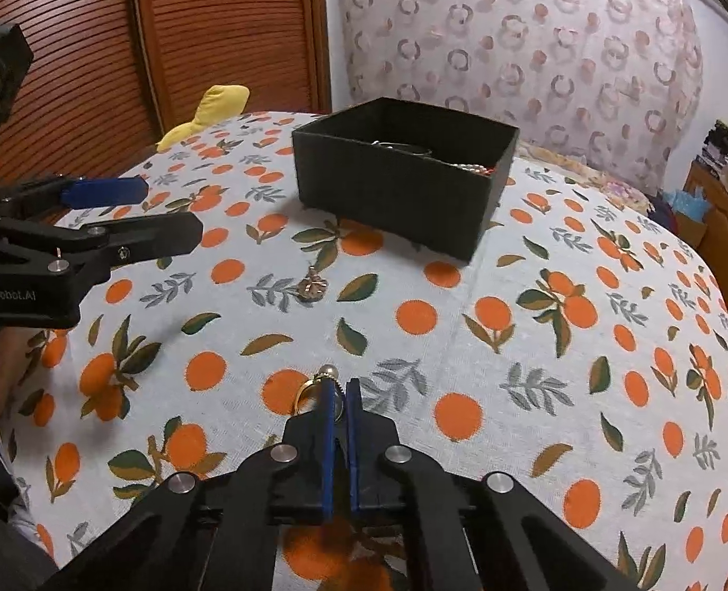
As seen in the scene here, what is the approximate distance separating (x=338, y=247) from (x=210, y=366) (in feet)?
0.334

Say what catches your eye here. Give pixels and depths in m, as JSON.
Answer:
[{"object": "orange-print cloth", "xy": [527, 270], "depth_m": 0.185}]

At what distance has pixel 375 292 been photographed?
17.1 cm

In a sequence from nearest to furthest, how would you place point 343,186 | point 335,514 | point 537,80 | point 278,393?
point 335,514, point 278,393, point 343,186, point 537,80

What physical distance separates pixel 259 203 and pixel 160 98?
751 millimetres

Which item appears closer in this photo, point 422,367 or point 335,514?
point 335,514

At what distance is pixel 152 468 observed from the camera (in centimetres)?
10.0

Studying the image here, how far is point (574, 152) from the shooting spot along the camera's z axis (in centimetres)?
156.7

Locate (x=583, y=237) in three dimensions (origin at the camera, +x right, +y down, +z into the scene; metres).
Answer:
(0.177, -0.048, 0.216)

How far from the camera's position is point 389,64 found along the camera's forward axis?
1.766m

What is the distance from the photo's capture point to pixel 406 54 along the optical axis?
1671 millimetres

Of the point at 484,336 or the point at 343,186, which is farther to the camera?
the point at 343,186

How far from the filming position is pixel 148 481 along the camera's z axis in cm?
9.6

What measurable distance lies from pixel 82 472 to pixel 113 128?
87.0cm

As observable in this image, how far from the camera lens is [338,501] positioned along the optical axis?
0.100 m

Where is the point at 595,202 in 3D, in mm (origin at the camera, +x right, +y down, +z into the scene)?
(236, -96, 261)

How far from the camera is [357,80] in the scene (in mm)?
1945

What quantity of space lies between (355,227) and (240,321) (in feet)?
0.315
